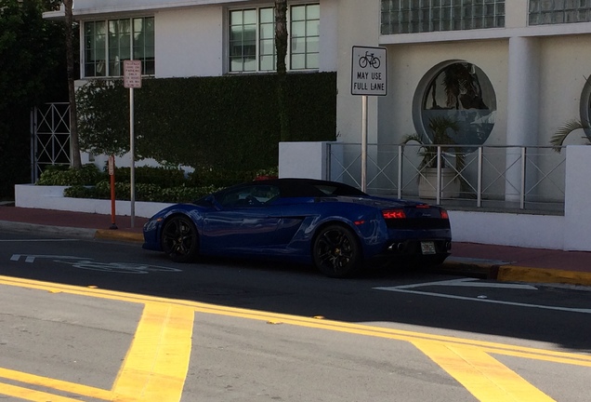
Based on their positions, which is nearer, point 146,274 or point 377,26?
point 146,274

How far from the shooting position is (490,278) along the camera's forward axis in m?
13.6

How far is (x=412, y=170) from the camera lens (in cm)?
1961

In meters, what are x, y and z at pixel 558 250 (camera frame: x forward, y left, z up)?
(15.24, -4.19, -0.79)

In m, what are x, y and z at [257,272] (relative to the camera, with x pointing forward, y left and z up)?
(13.59, 0.54, -1.01)

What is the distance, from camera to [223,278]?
12.8m

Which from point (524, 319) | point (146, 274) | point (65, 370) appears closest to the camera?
point (65, 370)

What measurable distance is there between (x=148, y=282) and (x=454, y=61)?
9.76m

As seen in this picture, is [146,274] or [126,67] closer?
[146,274]

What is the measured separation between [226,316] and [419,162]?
10408 millimetres

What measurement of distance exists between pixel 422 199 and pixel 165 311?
925 centimetres

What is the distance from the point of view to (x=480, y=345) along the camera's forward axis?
27.8 ft

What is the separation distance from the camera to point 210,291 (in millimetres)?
11578

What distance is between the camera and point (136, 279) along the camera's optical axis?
40.9 feet

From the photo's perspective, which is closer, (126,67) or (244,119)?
(126,67)

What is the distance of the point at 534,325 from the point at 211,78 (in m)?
14.3

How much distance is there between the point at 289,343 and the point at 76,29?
20.8 metres

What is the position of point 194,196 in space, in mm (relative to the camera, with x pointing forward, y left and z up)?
(21016, 2218, 92)

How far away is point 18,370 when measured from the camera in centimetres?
745

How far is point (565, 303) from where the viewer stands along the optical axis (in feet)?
36.4

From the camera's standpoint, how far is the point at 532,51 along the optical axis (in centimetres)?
1786

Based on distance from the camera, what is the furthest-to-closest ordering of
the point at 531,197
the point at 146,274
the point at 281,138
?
the point at 281,138, the point at 531,197, the point at 146,274

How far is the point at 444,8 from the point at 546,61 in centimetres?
222
